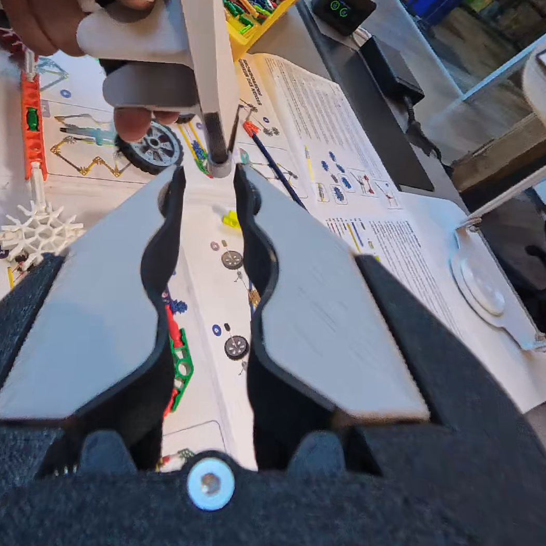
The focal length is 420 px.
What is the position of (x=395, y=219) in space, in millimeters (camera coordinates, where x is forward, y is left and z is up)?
(437, -118, 58)

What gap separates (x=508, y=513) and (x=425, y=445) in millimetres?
11

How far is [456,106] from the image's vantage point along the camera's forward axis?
3.581m

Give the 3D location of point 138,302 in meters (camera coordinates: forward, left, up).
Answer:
(0.081, 0.027, -0.005)

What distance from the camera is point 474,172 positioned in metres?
2.516

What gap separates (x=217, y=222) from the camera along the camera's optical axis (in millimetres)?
280

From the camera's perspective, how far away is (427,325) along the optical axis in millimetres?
85

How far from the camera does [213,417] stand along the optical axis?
0.222 metres

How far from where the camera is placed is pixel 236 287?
0.267 meters

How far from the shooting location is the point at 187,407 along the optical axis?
0.215 metres

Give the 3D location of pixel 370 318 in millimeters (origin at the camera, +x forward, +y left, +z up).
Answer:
(85, -17, -7)

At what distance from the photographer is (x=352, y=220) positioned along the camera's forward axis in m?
0.388

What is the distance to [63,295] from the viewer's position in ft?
0.263
